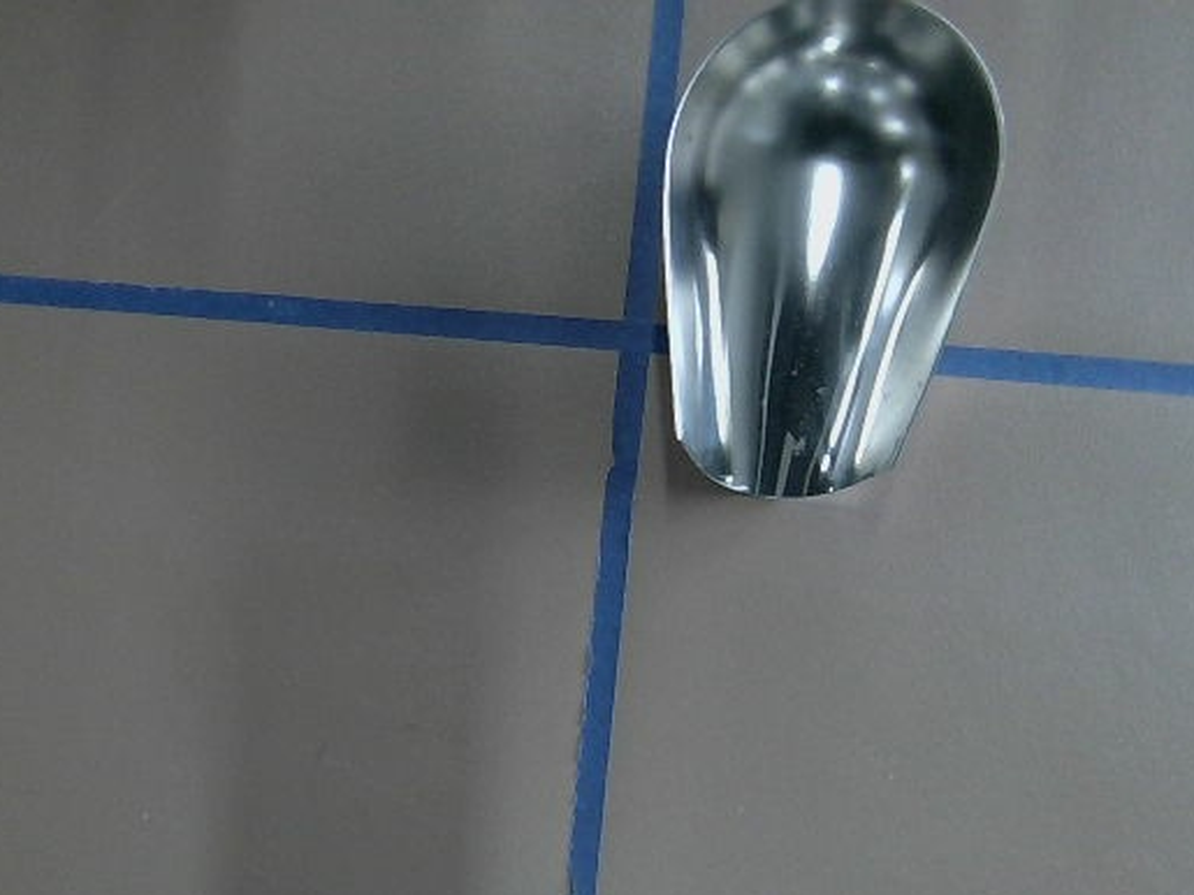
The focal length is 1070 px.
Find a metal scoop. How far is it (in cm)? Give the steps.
Position in the image: (835, 149)
Edge pixels: (666, 248), (974, 248)
Size in pixels = 974 - 666 = 308 px
True size: about 9.1 cm
Distance from the camera = focal length * true size / size in pixels = 1070 * 9.1 / 308 = 31.6 cm
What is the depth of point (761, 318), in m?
0.33
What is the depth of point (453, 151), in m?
0.37
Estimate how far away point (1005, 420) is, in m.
0.35
